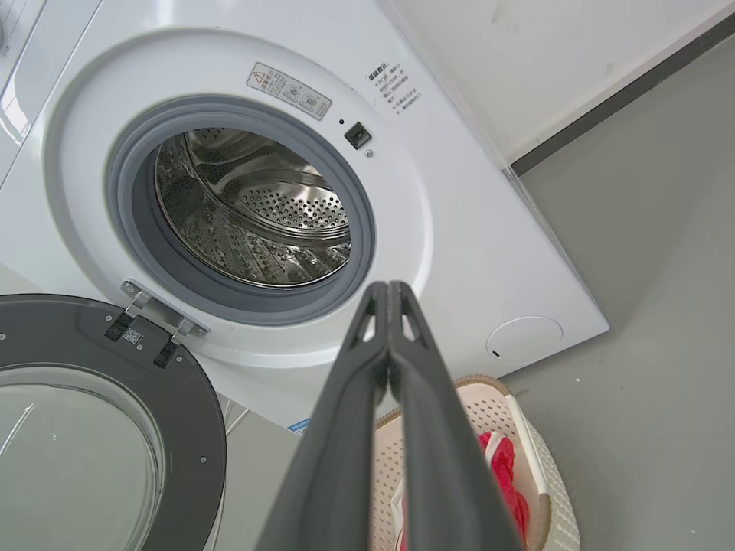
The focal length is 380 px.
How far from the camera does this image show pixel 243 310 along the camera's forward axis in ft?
1.97

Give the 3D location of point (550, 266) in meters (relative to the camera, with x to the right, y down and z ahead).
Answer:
(0.237, -0.012, 0.481)

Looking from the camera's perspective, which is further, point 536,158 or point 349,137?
point 536,158

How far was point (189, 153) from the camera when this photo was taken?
81.8 cm

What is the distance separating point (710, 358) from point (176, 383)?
0.74 metres

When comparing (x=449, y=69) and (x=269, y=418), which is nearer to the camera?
(x=269, y=418)

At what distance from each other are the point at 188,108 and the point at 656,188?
787 millimetres

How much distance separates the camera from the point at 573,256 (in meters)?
0.72

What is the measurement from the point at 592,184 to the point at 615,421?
52.7cm

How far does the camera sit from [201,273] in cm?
60.6

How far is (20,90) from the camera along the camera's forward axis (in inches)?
15.19

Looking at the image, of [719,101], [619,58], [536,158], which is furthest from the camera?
[536,158]

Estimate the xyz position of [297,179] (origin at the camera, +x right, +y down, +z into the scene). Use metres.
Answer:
(-0.156, -0.214, 0.844)

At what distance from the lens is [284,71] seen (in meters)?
0.37

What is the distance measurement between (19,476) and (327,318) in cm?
41.4

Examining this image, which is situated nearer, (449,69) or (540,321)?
(540,321)

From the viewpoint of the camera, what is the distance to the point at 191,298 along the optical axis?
586 millimetres

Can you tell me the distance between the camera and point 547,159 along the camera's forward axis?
0.98m

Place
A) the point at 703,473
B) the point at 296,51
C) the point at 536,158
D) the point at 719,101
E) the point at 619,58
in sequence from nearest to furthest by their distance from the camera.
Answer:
the point at 296,51 → the point at 703,473 → the point at 719,101 → the point at 619,58 → the point at 536,158

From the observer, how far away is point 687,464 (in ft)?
1.37

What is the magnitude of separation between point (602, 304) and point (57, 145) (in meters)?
0.80

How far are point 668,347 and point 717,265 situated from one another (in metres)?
0.15

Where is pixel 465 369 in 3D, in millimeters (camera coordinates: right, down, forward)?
(162, 155, 621)
